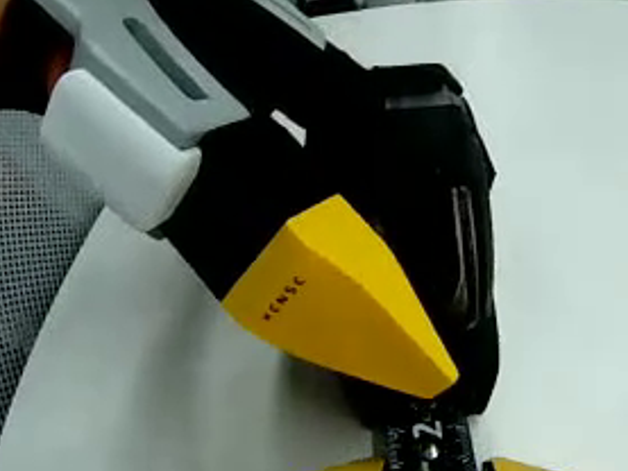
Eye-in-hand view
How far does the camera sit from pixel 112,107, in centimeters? 7.9 centimeters from the camera.
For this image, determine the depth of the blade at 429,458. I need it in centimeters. About 11.1 centimeters.
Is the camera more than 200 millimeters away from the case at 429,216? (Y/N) N
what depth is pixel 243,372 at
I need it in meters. I'd estimate 0.168 meters.
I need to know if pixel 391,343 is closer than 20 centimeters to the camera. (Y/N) Y
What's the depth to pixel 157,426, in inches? It's about 6.2 inches away.
